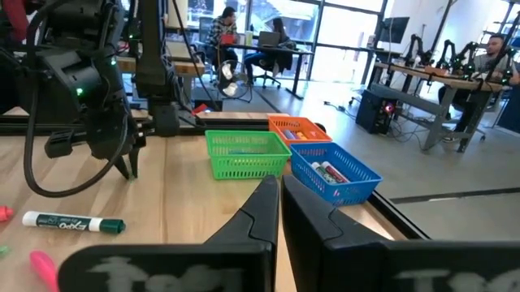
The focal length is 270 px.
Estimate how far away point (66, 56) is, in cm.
28.7
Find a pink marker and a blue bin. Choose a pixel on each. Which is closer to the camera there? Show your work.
Pink marker: at (42, 263), depth: about 27.6 cm
Blue bin: at (351, 193), depth: about 43.4 cm
Depths: 27.6 < 43.4
Answer: pink marker
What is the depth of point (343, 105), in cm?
407.9
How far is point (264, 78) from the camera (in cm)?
442.4
